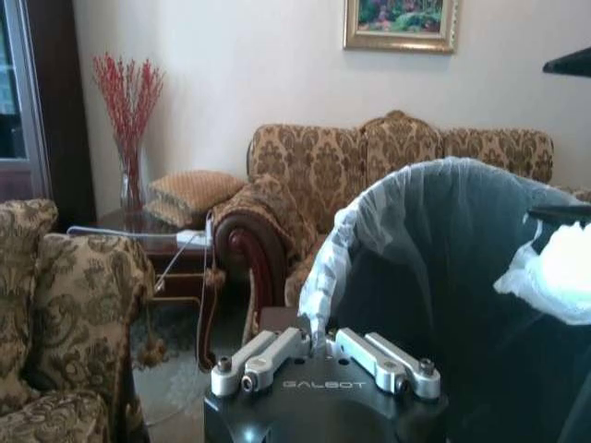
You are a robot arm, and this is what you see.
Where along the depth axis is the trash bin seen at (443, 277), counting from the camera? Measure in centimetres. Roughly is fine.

I'd estimate 26 centimetres.

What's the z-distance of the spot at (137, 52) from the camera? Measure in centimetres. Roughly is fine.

That's 208 centimetres.

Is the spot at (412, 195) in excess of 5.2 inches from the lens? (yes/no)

Yes.

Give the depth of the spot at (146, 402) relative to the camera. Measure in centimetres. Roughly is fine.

Its depth is about 134 centimetres.

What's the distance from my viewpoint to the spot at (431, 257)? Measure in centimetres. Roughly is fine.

That's 26 centimetres.

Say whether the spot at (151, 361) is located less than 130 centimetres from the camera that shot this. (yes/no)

Yes.

